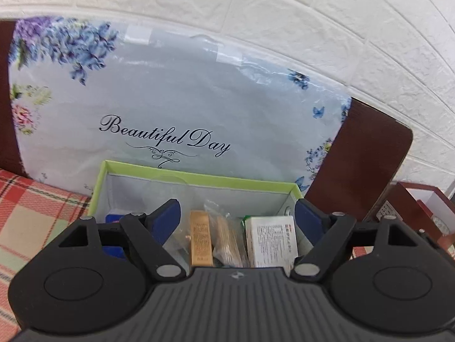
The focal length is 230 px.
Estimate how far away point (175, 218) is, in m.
0.129
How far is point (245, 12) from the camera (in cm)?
24.6
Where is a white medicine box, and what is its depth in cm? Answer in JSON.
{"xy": [270, 239], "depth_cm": 28.4}
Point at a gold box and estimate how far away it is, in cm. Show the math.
Pixel: (201, 239)
Opposite edges: (190, 239), (211, 238)
Size in the image = √((211 - 190)² + (239 - 238)²) = 21 px
Physical size ≈ 2.4 cm
Depth = focal length · physical size / size in the image = 230 · 2.4 / 21 = 26.3 cm
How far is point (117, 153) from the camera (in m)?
0.284
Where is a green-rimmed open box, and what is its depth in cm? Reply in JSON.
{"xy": [196, 176], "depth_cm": 29.9}
